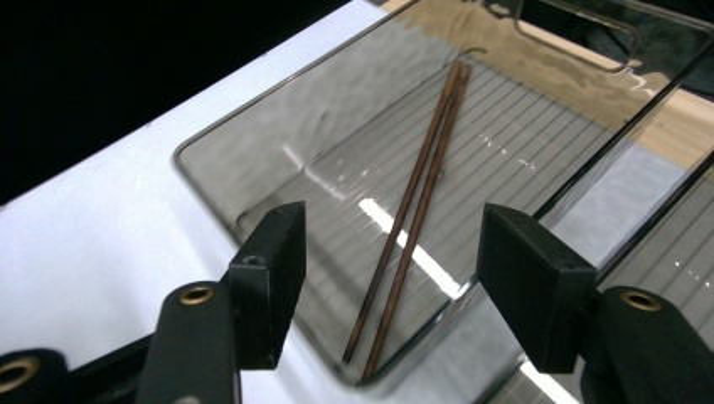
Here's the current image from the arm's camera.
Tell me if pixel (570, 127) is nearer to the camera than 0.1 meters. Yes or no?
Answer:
no
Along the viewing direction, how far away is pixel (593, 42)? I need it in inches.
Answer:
9.7 inches, roughly.
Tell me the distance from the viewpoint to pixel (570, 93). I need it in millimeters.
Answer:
Close to 271 millimeters.
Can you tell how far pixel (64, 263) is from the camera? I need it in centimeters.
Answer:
About 25.7 centimeters from the camera.
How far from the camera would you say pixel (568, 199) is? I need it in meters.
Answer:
The depth is 0.179 meters.
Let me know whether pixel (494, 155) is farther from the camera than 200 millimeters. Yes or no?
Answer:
yes
